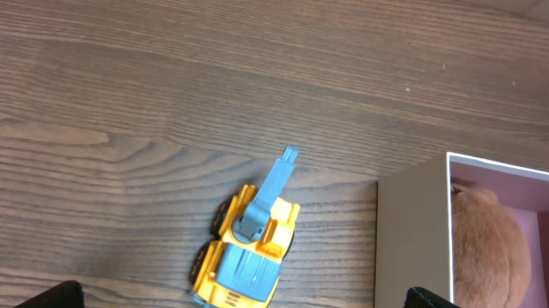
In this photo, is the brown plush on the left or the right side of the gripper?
Right.

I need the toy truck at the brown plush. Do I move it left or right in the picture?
Right.

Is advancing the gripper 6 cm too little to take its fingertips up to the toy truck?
Yes.

